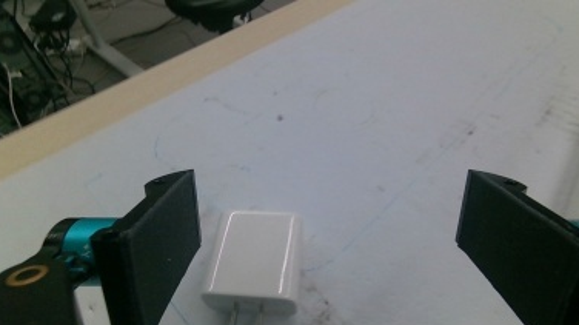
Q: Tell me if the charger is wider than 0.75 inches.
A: yes
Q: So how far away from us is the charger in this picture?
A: Roughly 7 inches from the viewpoint.
